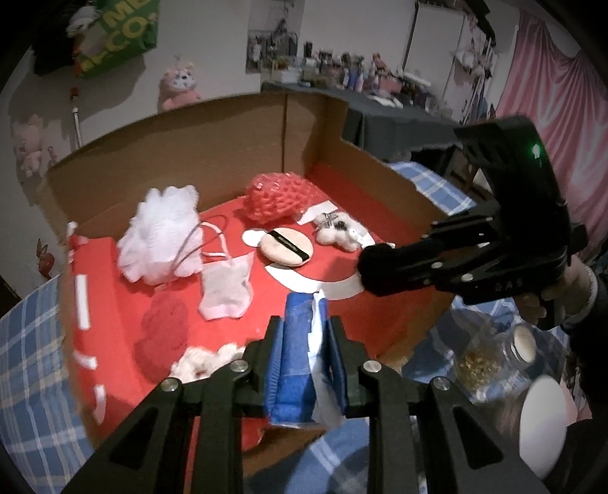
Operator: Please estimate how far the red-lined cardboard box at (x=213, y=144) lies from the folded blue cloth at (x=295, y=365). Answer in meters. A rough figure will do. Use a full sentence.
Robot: The red-lined cardboard box at (x=213, y=144) and the folded blue cloth at (x=295, y=365) sit about 0.23 meters from each other.
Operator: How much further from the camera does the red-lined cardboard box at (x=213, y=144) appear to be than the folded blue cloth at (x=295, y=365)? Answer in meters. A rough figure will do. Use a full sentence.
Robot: The camera's distance to the red-lined cardboard box at (x=213, y=144) is greater than its distance to the folded blue cloth at (x=295, y=365) by 0.12 meters.
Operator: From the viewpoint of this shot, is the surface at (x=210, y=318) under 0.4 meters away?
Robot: Yes.
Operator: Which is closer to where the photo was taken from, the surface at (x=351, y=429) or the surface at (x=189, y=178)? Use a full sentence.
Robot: For the surface at (x=351, y=429) versus the surface at (x=189, y=178), closer to the camera is the surface at (x=351, y=429).
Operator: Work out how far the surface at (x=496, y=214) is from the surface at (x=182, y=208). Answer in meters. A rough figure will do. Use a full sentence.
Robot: distance from the surface at (x=496, y=214) to the surface at (x=182, y=208) is roughly 0.27 meters
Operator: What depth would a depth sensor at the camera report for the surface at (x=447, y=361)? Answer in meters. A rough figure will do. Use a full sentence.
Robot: Seen from the camera, the surface at (x=447, y=361) lies at a depth of 0.19 meters.
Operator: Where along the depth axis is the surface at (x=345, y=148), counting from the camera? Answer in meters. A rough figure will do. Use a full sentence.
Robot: The z-distance from the camera to the surface at (x=345, y=148) is 0.29 meters.
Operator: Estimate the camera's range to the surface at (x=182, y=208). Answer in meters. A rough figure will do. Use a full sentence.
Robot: From where the picture was taken, the surface at (x=182, y=208) is about 0.18 meters away.
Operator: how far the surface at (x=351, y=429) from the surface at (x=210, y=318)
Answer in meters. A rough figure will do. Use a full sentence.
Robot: The surface at (x=210, y=318) lies at a distance from the surface at (x=351, y=429) of about 0.15 meters.
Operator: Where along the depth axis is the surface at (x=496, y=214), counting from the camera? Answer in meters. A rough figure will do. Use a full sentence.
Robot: The surface at (x=496, y=214) sits 0.14 meters from the camera.
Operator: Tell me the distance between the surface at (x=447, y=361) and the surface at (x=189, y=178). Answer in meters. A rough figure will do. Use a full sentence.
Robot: The straight-line distance between the surface at (x=447, y=361) and the surface at (x=189, y=178) is 0.34 meters.
